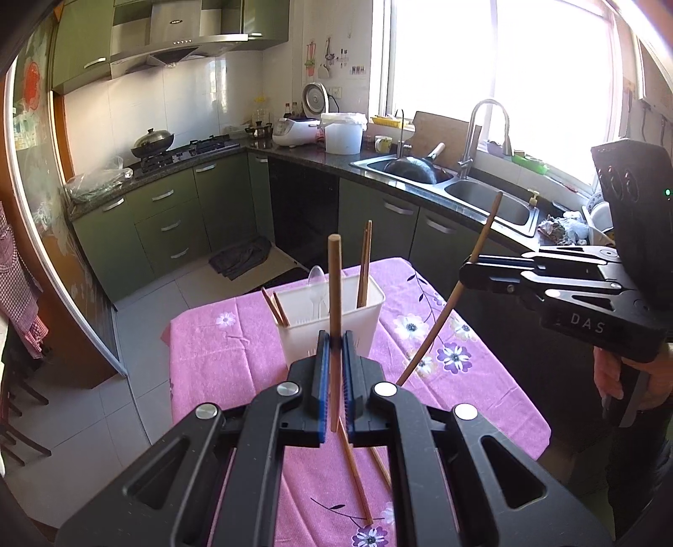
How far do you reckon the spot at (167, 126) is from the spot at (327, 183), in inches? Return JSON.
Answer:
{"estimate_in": 58.2}
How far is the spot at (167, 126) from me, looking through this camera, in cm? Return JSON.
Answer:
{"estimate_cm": 144.2}
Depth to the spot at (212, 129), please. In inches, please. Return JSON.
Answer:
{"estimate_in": 68.2}
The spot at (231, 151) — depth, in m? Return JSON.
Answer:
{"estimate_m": 1.471}
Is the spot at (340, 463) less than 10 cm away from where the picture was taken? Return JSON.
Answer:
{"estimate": false}
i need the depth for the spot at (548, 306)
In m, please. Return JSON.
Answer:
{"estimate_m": 0.098}
